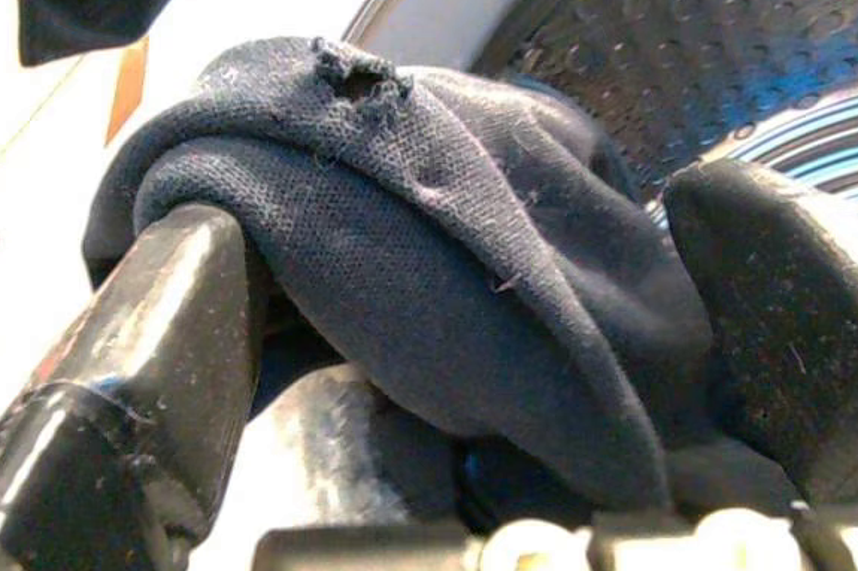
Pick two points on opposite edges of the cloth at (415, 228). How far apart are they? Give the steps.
Actual span ≈ 9.2 cm
Opposite edges: (160, 114), (704, 357)
Span in the image = sqrt((704 - 160)^2 + (357 - 114)^2) = 596 px
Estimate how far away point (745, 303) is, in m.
0.083
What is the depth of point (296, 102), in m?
0.080
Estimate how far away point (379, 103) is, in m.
0.081
